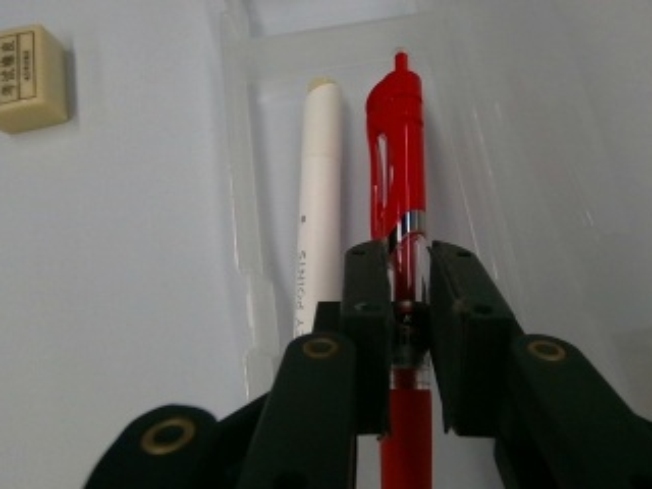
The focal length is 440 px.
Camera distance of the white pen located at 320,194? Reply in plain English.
The estimated depth of the white pen located at 320,194 from the camera is 13.3 cm.
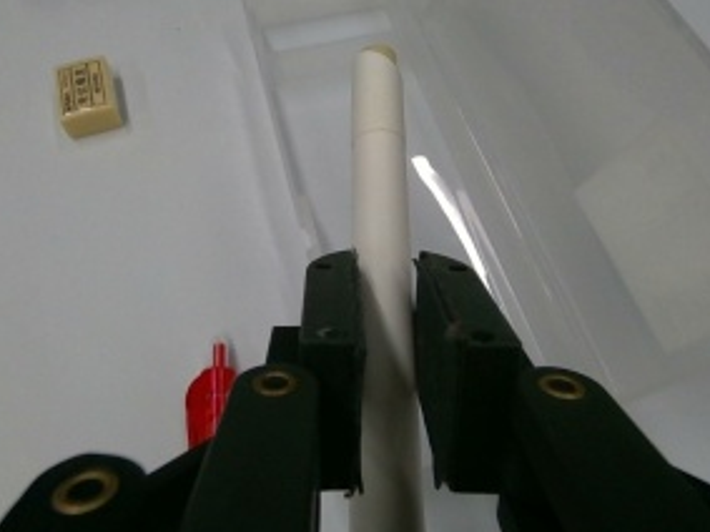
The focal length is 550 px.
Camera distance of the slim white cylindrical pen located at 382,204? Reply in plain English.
The estimated depth of the slim white cylindrical pen located at 382,204 from the camera is 9.7 cm.
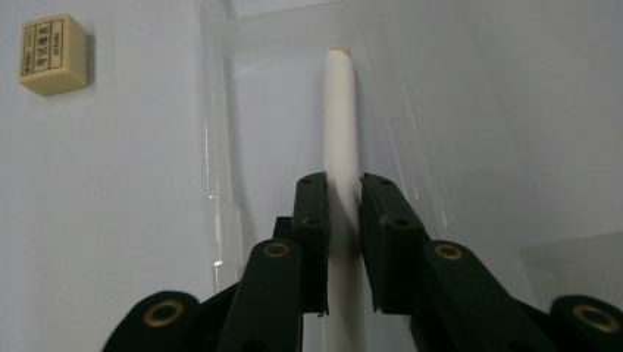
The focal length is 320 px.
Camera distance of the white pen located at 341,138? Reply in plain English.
The estimated depth of the white pen located at 341,138 from the camera is 10.3 cm.
